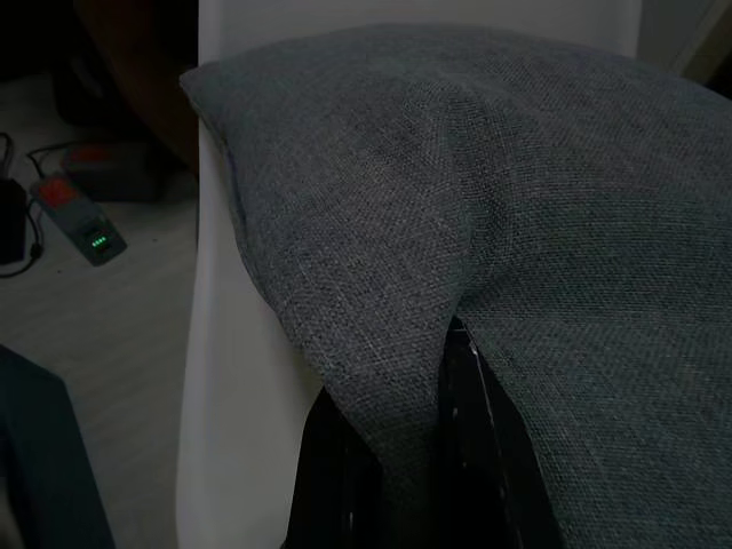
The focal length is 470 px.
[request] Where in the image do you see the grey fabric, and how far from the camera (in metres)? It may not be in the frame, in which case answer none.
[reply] column 458, row 228, 0.098 m
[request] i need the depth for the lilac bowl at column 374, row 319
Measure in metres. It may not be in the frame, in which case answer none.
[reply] none
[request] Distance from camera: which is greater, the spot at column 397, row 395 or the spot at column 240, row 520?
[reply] spot at column 240, row 520
